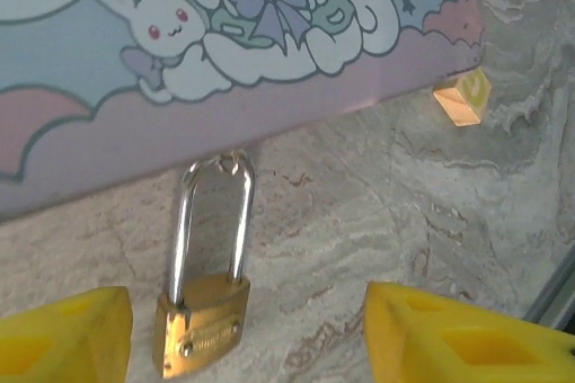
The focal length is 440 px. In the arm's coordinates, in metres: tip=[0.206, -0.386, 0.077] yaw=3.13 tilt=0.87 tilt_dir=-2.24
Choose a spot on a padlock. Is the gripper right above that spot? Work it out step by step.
Padlock: pixel (200, 311)
Going straight down, the gripper lands at: (165, 289)
Gap right in the picture ≈ 0.011 m
Gap up in the picture ≈ -0.007 m
Picture right, in the arm's axes = (cos(yaw), sin(yaw)) = (cos(3.13), sin(3.13)) = (-1.000, 0.012)
Picture up, in the arm's axes = (-sin(yaw), cos(yaw)) = (-0.012, -1.000)
Move = gap right × picture right + gap up × picture up = 0.011 × (-1.000, 0.012) + (-0.007) × (-0.012, -1.000) = (-0.011, 0.007) m
Target = tip + move = (0.206, -0.386) + (-0.011, 0.007) = (0.195, -0.379) m
Length of the move = √((-0.011)² + 0.007²) = 0.013 m
Lined up (within 0.02 m)? 0.013 < 0.02, so yes
